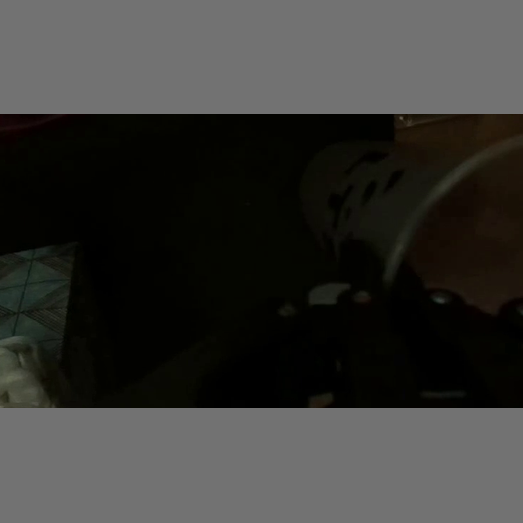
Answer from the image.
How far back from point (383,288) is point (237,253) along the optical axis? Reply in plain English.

Relative to point (383,288), point (237,253) is further back by 0.276 m.

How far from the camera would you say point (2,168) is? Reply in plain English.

From where the picture was taken, point (2,168) is about 0.335 m away.

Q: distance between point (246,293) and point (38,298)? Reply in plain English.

The straight-line distance between point (246,293) and point (38,298) is 0.170 m.

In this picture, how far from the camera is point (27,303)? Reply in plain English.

Looking through the camera, point (27,303) is about 0.322 m away.

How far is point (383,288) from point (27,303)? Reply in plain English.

A straight line from point (383,288) to point (27,303) would be 0.253 m long.

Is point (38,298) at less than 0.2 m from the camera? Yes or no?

no

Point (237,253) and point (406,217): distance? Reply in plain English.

Point (237,253) and point (406,217) sit about 0.277 m from each other.

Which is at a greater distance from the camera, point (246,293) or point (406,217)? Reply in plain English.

Of the pair point (246,293) and point (406,217), the one farther out is point (246,293).

